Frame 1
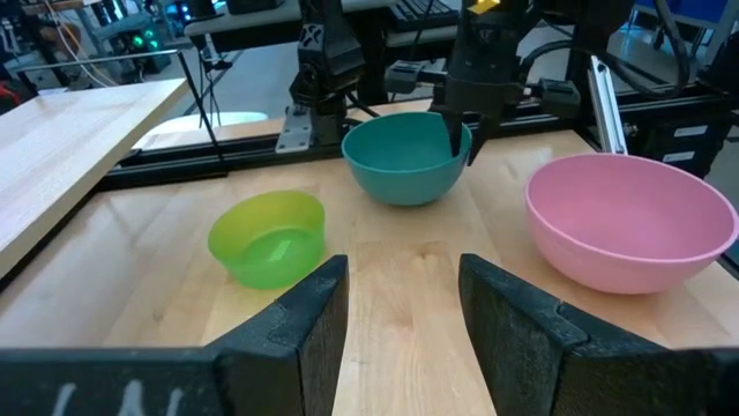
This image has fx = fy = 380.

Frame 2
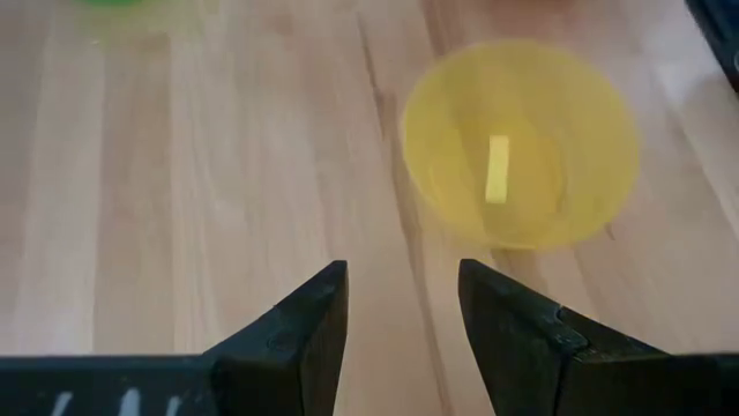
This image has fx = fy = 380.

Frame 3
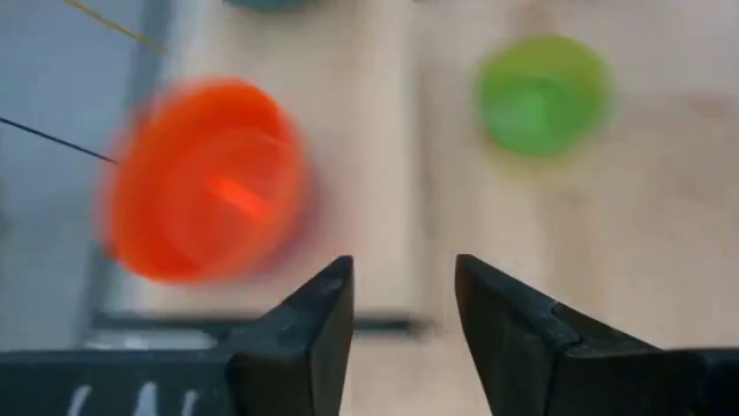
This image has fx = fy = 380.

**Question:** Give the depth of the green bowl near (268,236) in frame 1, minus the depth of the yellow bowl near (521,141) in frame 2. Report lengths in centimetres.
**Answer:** 19.5 cm

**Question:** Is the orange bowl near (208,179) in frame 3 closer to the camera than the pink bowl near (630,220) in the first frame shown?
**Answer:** Yes

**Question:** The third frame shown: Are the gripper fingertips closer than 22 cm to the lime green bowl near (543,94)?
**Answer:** No

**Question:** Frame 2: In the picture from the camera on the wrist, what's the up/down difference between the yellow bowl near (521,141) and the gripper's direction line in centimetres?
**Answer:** Up 1.7 cm

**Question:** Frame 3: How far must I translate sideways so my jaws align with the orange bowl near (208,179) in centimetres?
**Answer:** Left 11.6 cm

